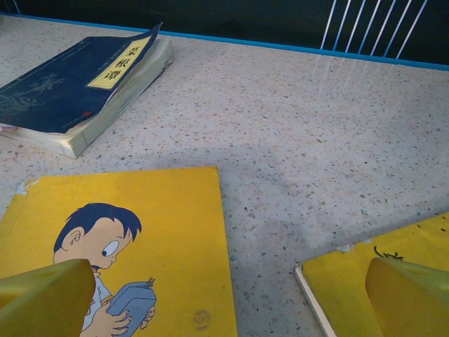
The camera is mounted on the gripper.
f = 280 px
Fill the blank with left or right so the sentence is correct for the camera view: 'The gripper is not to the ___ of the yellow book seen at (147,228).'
Left
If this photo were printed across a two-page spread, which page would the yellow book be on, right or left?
Left
